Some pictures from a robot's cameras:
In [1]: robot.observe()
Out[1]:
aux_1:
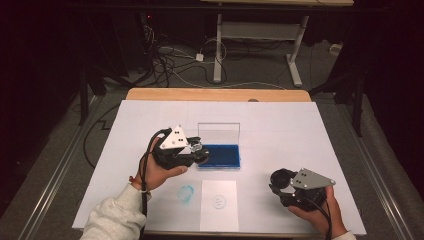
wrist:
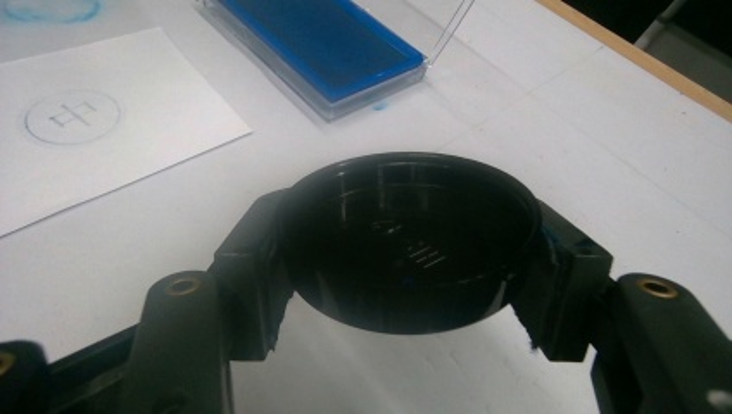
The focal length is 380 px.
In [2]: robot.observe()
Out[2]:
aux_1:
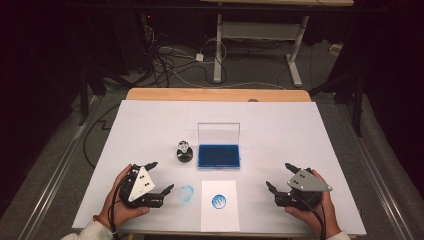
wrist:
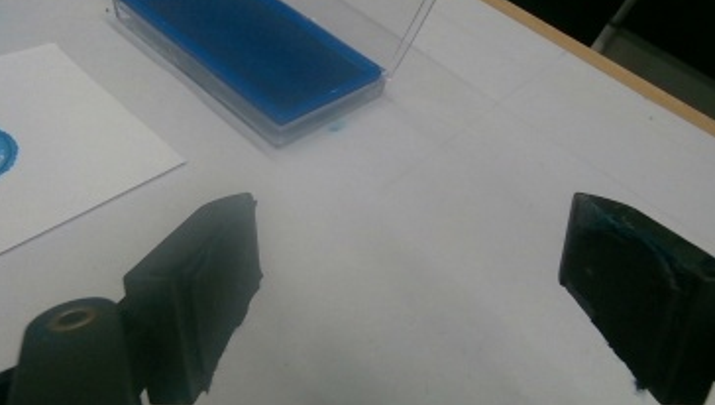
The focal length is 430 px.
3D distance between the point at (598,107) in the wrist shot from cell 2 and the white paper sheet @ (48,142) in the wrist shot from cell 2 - 35.1 centimetres
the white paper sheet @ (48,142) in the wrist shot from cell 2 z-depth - 18.3 centimetres
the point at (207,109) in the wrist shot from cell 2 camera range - 22.0 centimetres
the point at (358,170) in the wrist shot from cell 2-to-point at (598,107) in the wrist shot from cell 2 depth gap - 10.8 centimetres
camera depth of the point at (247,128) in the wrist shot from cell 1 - 20.1 centimetres
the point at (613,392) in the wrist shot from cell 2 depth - 16.5 centimetres
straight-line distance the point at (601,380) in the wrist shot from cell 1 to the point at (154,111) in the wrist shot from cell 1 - 21.5 centimetres
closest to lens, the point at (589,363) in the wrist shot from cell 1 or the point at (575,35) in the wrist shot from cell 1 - the point at (589,363) in the wrist shot from cell 1
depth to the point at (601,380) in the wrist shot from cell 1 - 6.9 centimetres
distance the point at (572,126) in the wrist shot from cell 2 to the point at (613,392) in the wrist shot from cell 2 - 19.1 centimetres
